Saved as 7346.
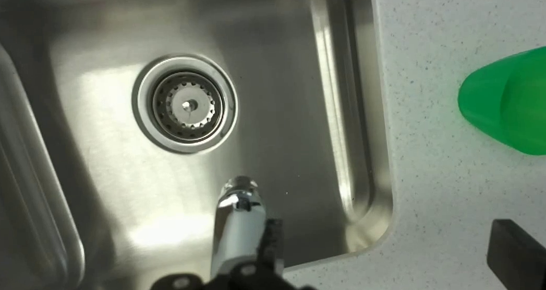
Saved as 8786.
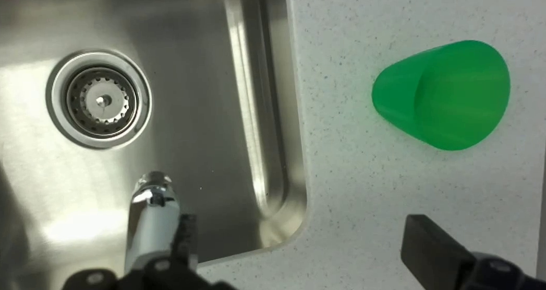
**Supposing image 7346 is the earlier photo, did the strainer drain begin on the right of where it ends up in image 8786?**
Yes

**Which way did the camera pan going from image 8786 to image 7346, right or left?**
Left

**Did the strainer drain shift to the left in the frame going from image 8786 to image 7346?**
No

